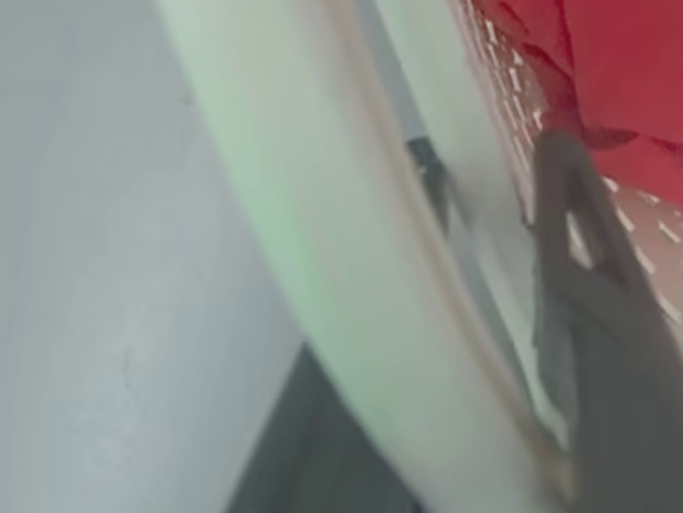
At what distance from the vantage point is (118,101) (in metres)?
0.458

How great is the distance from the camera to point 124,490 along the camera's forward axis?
0.522 meters

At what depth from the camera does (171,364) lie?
48.9cm

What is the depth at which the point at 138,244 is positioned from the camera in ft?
1.559

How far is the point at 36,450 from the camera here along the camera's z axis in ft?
1.704

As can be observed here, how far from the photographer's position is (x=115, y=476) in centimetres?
52.1

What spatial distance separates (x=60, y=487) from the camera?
0.526 m
